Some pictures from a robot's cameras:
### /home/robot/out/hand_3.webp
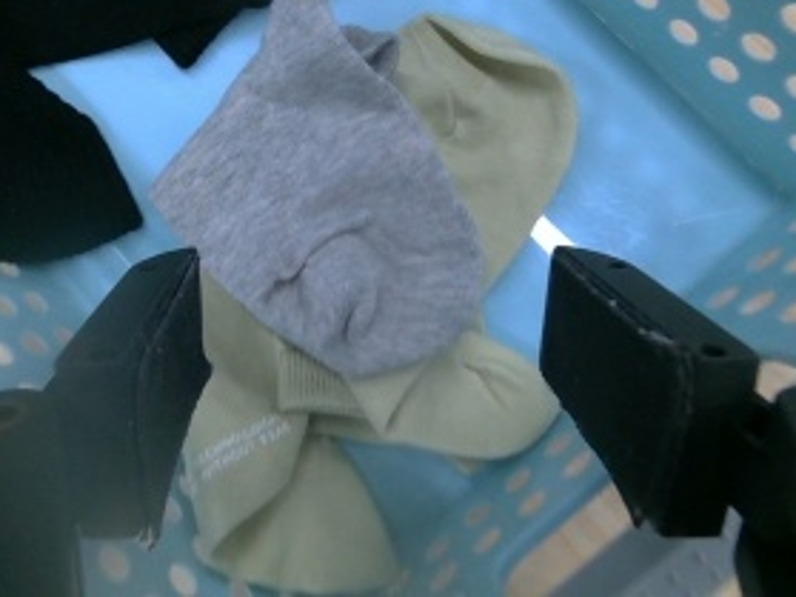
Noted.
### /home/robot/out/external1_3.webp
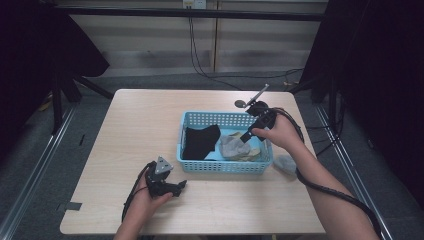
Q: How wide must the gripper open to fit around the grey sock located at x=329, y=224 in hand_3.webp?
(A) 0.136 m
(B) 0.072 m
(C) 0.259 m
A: B
